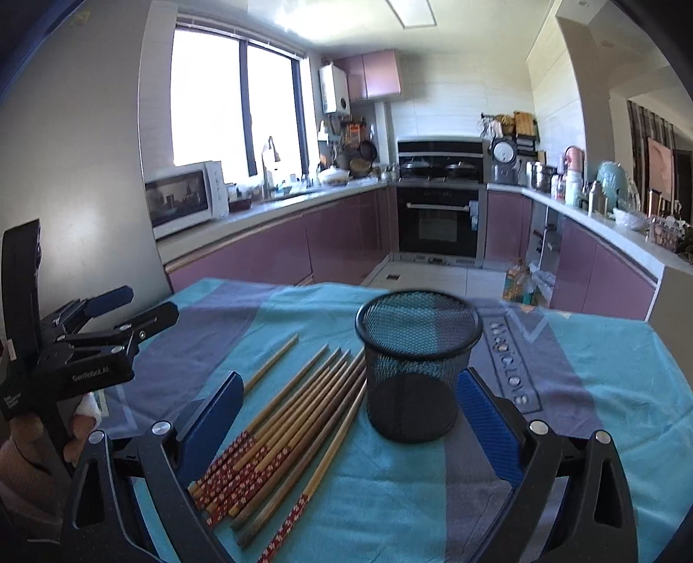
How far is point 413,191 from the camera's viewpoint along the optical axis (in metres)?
2.120

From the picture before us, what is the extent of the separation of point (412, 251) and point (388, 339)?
2.320 meters

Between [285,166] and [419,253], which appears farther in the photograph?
[419,253]

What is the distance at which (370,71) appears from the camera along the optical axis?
74.37 inches

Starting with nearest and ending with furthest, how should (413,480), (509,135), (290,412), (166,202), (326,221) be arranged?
(413,480) < (290,412) < (166,202) < (326,221) < (509,135)

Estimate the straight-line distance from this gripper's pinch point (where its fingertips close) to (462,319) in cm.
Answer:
9.6

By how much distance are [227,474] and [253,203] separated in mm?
1456

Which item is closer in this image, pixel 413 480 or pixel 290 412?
pixel 413 480

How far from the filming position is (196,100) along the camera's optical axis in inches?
39.82

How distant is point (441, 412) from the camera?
0.168 m

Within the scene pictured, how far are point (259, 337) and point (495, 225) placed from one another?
221.5cm

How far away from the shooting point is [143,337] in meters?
0.126

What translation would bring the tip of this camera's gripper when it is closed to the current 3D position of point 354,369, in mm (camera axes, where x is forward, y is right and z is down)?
(132, 5, 34)

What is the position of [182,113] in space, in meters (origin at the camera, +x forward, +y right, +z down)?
(0.956, -0.895, -1.006)

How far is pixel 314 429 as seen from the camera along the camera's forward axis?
19.6 centimetres

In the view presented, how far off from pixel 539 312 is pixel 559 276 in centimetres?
109.3

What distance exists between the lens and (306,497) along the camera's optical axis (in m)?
0.143

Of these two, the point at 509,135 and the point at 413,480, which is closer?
the point at 413,480

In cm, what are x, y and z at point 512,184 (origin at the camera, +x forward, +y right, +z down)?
(179.9, 140.6, -98.1)

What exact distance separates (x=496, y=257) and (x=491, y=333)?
7.068 ft

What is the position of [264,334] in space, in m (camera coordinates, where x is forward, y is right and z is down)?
(0.330, -0.108, 0.045)

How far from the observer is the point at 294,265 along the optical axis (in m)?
1.146

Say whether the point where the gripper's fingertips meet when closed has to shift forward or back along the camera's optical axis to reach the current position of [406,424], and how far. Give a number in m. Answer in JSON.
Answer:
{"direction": "forward", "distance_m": 0.042}

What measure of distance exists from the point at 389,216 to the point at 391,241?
9.22 inches

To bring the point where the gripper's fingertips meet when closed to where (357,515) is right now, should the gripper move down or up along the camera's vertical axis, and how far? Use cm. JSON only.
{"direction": "down", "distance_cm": 10.3}

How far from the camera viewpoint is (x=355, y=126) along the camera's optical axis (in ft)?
7.598

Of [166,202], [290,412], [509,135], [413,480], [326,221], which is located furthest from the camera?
[509,135]
